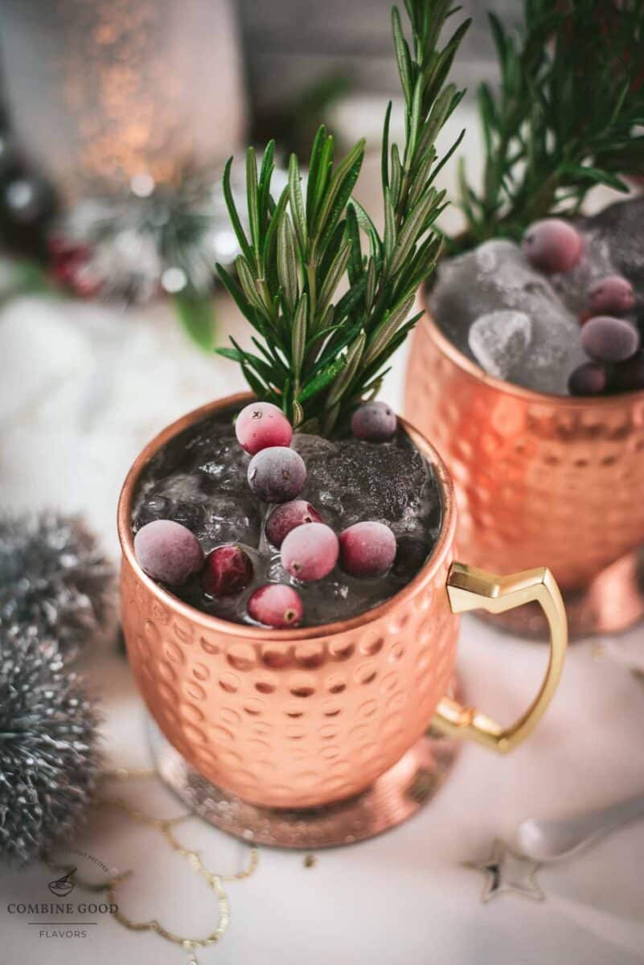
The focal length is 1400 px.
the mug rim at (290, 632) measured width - 84 millimetres
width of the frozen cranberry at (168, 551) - 15 millimetres
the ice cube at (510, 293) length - 51 millimetres
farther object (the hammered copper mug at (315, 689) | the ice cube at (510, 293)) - the ice cube
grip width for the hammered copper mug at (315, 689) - 119 millimetres
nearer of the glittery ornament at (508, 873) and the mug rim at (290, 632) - the mug rim
